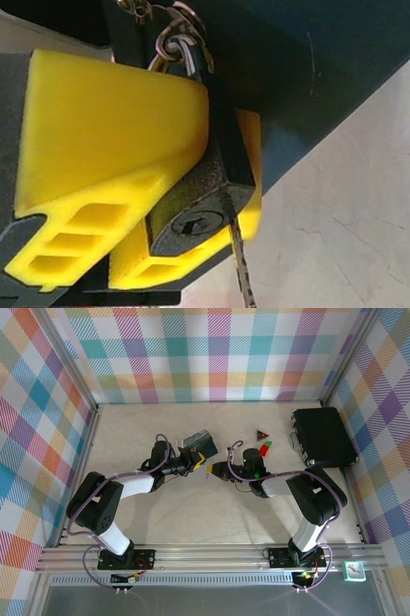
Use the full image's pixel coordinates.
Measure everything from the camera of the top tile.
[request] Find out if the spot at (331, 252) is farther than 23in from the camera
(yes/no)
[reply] no
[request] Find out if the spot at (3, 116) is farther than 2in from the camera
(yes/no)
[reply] yes
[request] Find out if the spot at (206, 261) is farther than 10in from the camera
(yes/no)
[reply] no
